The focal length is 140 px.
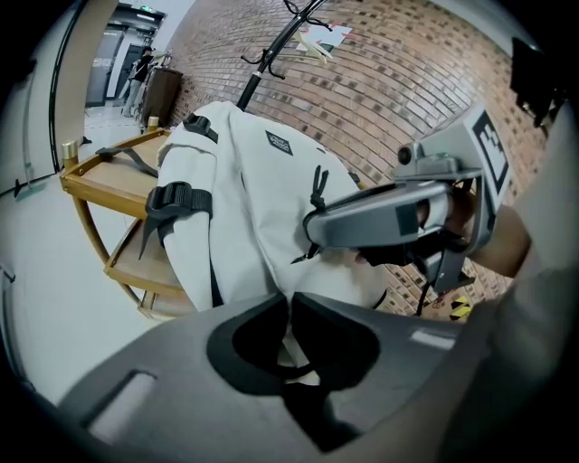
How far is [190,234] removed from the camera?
0.09 m

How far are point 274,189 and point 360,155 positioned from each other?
0.70 meters

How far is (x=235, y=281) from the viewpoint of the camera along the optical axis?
0.353ft

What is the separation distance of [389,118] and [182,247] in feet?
2.95

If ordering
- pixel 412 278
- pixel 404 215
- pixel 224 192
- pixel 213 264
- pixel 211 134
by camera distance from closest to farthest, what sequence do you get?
pixel 404 215 < pixel 213 264 < pixel 224 192 < pixel 211 134 < pixel 412 278

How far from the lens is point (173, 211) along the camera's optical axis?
0.276 ft

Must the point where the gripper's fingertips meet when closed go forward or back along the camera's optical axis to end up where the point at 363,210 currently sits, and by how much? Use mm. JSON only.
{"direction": "back", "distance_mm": 33}

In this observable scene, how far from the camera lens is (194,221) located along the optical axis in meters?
0.10

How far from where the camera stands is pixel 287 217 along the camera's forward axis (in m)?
0.13

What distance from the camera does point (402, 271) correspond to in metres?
0.66

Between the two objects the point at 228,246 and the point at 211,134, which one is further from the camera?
the point at 211,134

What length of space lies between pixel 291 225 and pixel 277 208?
21 mm

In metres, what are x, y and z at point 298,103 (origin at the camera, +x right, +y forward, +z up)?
(0.061, 0.648, 0.759)

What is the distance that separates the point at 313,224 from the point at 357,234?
0.03 m

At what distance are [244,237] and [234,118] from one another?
0.20m

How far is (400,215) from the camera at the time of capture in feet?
0.22

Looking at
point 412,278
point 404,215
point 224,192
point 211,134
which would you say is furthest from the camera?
point 412,278

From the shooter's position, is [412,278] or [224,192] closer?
[224,192]

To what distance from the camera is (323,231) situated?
92 mm

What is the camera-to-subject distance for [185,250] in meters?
0.09

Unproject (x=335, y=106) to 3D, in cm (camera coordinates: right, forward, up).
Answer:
(25.1, 57.0, 67.0)

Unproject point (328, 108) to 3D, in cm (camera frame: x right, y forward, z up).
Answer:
(22.0, 58.9, 67.0)

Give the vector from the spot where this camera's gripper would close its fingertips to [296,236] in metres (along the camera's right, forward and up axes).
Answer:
(-0.001, 0.013, 0.047)

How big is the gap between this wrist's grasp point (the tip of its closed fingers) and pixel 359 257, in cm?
7.2

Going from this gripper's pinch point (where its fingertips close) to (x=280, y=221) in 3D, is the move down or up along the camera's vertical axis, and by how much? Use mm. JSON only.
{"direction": "up", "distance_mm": 61}

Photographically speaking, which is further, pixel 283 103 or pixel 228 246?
pixel 283 103

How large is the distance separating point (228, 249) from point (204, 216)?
0.03m
